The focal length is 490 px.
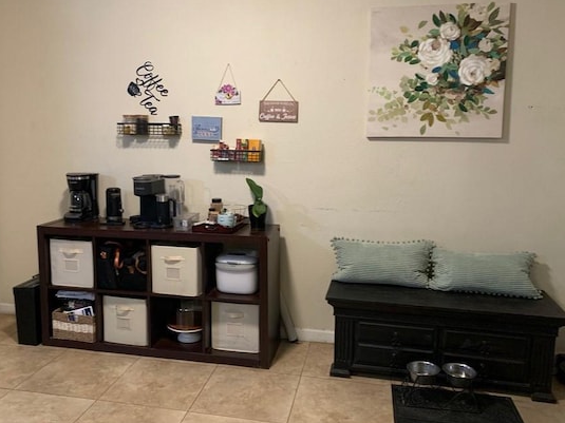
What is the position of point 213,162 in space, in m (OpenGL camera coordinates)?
(-0.43, 0.31, -3.04)

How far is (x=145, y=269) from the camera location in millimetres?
2830

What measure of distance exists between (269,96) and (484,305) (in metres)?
1.65

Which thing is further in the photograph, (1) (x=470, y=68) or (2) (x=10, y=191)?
(2) (x=10, y=191)

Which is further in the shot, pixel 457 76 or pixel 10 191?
pixel 10 191

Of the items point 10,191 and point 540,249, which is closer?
point 540,249

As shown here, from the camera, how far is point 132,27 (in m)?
3.00

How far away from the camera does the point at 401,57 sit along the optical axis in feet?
9.03

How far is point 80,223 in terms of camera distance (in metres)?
2.96

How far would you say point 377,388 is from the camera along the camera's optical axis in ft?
8.45

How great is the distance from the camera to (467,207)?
9.30 feet

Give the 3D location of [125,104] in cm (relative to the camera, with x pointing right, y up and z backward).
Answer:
(-102, 69, -309)

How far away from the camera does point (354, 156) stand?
290 cm

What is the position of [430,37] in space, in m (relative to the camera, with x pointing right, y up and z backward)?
(0.82, 0.97, -2.71)

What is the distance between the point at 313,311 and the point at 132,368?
1.13m

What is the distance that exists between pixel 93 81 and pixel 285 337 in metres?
2.06

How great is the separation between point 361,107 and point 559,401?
1.83 meters

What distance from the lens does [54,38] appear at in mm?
3101

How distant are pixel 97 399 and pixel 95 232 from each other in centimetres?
92

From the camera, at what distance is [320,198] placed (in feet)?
9.75

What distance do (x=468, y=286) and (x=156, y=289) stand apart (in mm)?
1722
